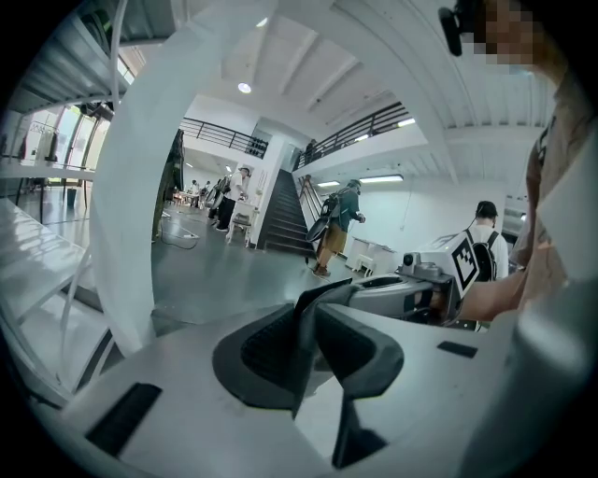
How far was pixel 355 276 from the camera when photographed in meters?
2.719

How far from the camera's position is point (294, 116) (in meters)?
5.290

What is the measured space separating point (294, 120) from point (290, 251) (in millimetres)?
6187

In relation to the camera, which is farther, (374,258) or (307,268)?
(374,258)

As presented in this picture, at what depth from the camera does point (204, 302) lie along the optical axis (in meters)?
0.858

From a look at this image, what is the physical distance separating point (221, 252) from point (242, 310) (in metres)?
1.181

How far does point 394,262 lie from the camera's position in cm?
274.2

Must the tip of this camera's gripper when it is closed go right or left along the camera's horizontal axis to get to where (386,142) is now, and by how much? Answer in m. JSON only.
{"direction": "right", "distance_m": 1.458}

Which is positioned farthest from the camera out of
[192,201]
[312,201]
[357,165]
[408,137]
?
[192,201]

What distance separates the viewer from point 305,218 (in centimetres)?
413.1

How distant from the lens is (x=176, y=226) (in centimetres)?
209.9

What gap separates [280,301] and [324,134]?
24.920 feet

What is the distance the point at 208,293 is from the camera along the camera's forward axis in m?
0.975

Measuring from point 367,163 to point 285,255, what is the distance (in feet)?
9.142

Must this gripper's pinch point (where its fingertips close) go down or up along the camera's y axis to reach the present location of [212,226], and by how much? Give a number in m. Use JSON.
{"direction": "up", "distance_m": 0.343}

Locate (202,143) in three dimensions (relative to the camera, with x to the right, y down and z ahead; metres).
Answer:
(-4.023, -3.858, 4.358)

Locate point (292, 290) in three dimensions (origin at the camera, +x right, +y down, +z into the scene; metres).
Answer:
(-0.098, 0.580, 1.500)

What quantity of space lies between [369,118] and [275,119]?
451.4 cm

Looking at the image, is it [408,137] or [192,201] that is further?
[192,201]

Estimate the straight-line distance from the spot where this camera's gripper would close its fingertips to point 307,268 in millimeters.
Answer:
2341

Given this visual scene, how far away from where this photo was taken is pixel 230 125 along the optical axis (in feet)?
15.325

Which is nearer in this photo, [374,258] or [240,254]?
[240,254]

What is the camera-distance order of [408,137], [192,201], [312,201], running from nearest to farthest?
1. [408,137]
2. [312,201]
3. [192,201]

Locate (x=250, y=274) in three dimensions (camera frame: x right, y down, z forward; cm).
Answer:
(-58.1, 41.8, 153.1)

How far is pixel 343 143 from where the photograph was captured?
3.448 metres

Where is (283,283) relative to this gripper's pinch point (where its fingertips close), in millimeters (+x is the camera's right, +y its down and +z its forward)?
(-221, 474, 1489)

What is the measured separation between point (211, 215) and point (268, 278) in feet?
10.077
